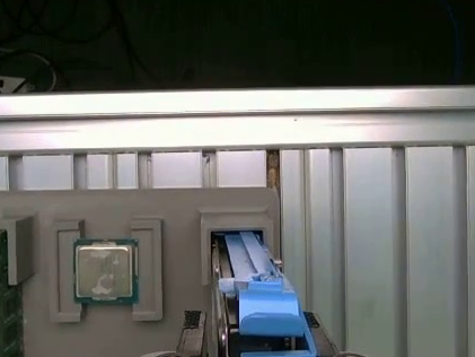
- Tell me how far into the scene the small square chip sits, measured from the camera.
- 253 mm.
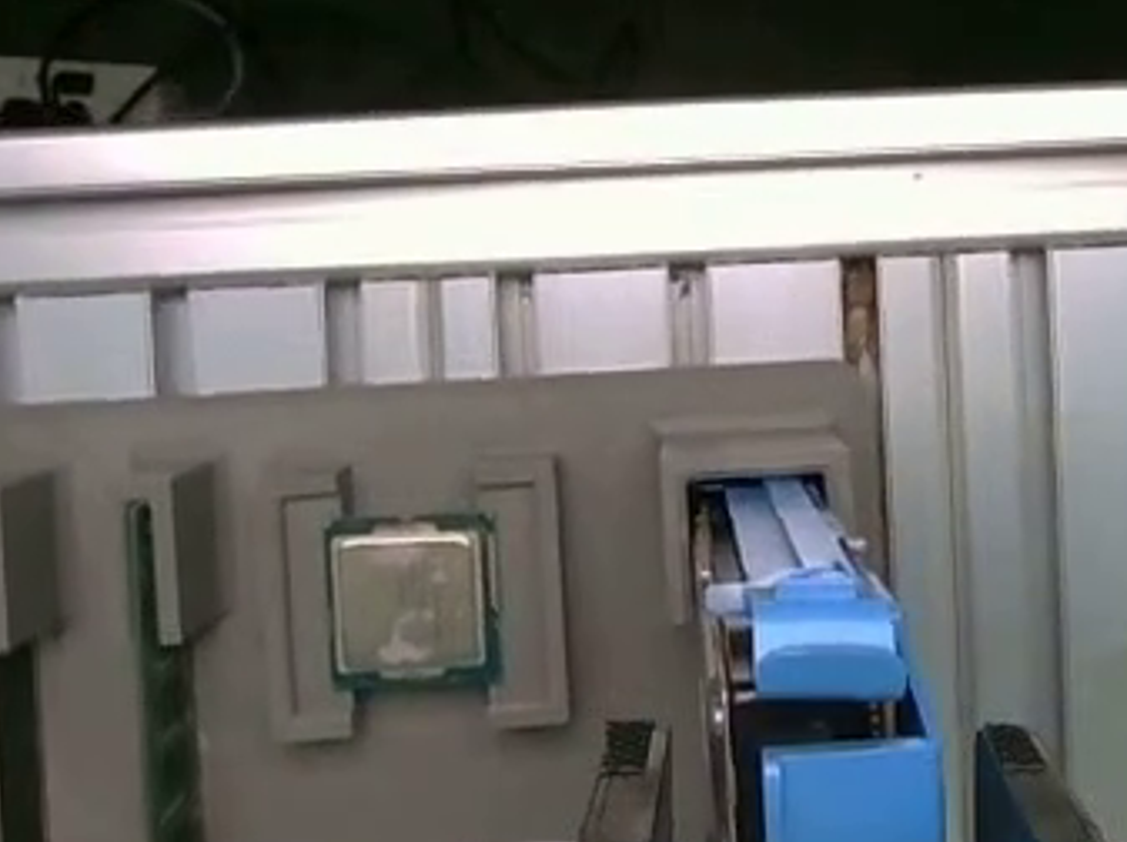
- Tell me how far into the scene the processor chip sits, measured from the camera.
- 284 mm.
